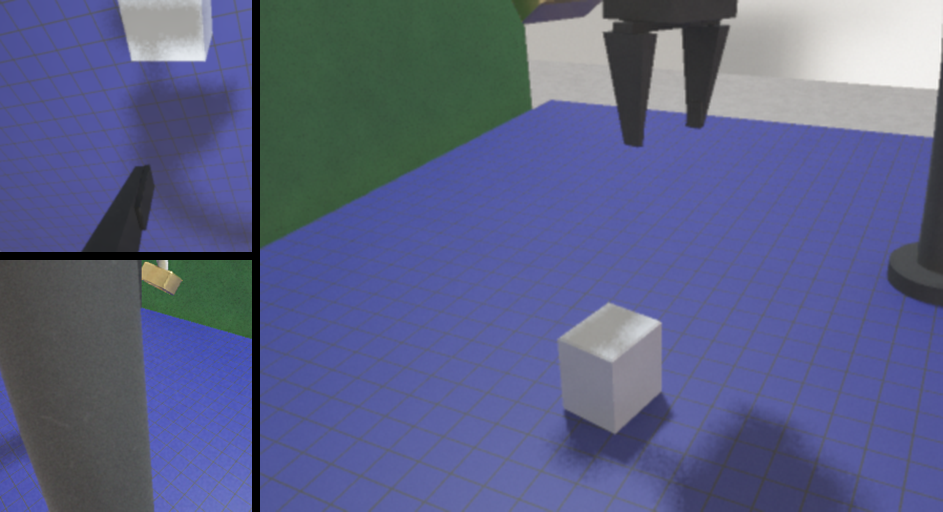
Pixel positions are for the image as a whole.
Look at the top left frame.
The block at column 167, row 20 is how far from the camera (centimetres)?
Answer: about 19.6 centimetres
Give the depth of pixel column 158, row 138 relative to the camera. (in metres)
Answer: about 0.354 metres
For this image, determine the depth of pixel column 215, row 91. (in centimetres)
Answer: about 28.6 centimetres
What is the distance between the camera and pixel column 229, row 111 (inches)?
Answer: about 11.6 inches
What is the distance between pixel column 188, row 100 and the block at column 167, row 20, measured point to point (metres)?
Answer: about 0.124 metres
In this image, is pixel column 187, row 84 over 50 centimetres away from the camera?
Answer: no
